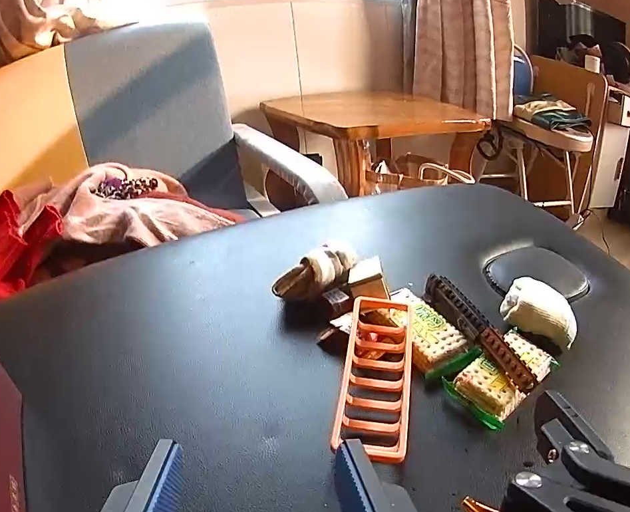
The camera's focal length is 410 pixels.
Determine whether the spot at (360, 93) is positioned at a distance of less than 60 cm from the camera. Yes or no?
No
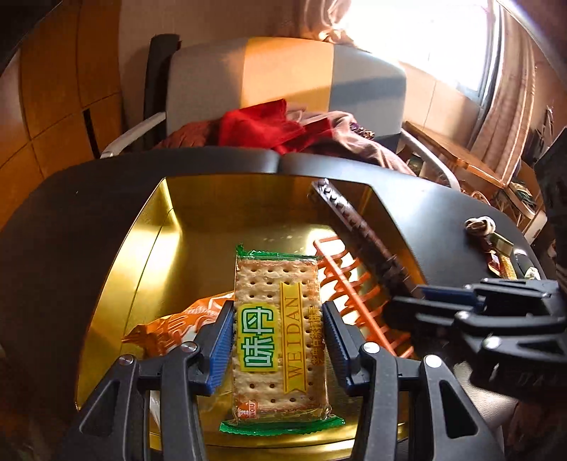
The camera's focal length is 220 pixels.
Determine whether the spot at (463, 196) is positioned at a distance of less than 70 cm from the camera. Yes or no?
Yes
